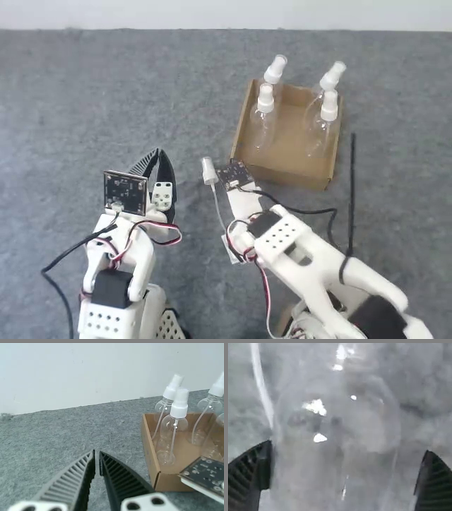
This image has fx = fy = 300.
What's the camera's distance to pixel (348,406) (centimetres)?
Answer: 11.8 cm
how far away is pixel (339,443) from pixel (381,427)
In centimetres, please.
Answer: 1.8 cm
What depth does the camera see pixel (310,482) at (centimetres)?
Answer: 12.8 cm
